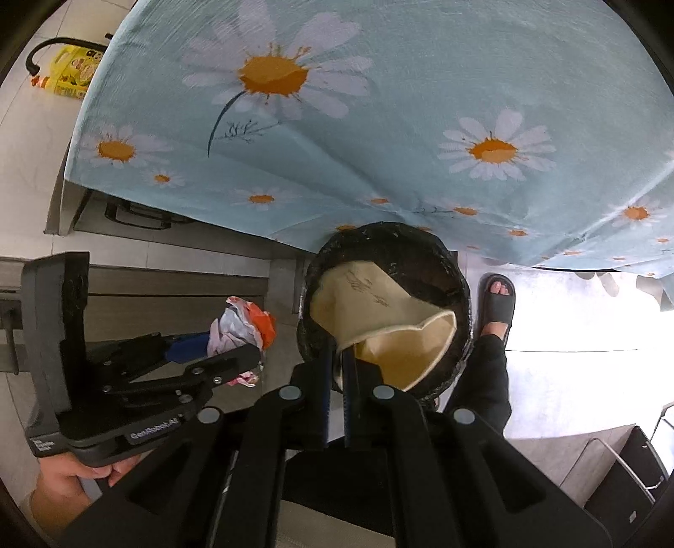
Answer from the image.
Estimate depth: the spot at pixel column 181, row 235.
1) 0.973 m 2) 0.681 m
2

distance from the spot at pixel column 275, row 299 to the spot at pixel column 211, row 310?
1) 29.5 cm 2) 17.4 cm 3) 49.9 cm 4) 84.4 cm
1

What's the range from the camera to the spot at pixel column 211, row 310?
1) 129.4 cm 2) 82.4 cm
2

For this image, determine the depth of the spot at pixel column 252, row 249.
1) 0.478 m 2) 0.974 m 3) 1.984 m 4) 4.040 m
2

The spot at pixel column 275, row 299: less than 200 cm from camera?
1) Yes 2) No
1

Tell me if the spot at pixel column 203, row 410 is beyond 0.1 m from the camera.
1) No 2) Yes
1

